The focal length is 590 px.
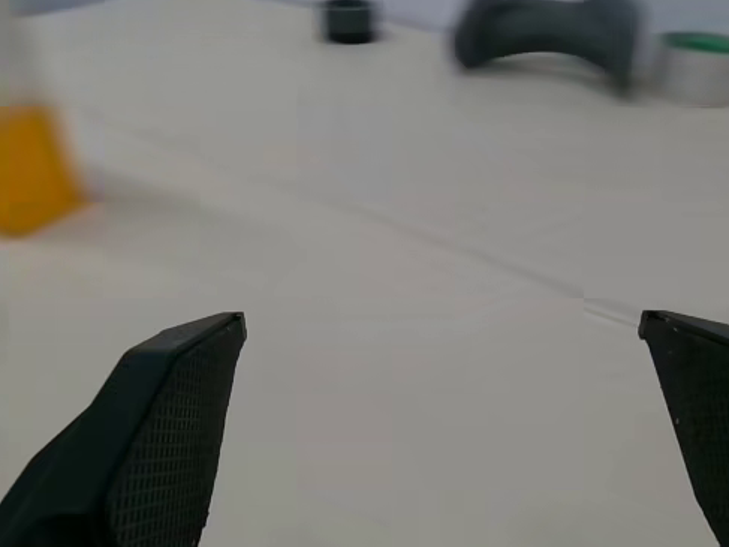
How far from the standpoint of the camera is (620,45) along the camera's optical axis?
1.577ft

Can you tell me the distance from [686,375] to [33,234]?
0.340 m

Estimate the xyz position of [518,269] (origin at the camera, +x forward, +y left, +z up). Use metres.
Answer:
(0.301, -0.079, 0.002)

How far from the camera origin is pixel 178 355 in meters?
0.076

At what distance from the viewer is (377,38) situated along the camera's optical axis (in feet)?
2.109

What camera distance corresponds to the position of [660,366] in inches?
3.75

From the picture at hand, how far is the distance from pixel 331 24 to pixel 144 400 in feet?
2.072

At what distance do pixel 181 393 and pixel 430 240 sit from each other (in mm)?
258

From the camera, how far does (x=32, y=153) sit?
1.089ft

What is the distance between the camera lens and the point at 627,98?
504 millimetres

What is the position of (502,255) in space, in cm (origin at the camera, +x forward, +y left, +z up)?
(31.2, -7.3, 0.9)

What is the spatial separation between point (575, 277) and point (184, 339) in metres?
0.250

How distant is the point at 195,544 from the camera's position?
7.7cm

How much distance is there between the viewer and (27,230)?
13.23 inches

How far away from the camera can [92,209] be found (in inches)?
13.94

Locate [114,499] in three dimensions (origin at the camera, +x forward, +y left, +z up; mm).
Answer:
(58, 24, -22)
